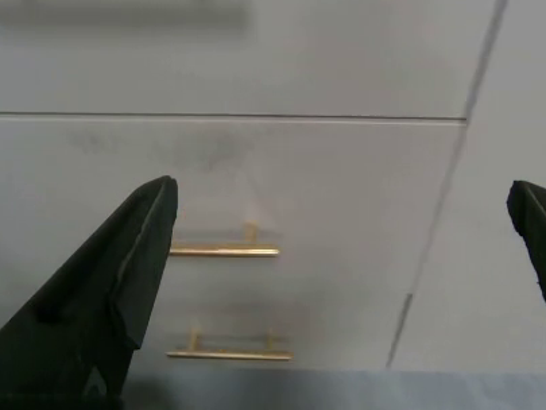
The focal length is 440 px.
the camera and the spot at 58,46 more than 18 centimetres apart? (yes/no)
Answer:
yes
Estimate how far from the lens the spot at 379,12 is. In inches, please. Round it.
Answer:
I'd say 10 inches.
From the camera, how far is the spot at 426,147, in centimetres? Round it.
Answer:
35 centimetres from the camera.
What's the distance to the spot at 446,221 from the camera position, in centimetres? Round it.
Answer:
The depth is 44 centimetres.
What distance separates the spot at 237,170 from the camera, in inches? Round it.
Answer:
The spot at 237,170 sits about 15 inches away.
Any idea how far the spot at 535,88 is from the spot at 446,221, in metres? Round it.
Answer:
They're about 0.17 metres apart.
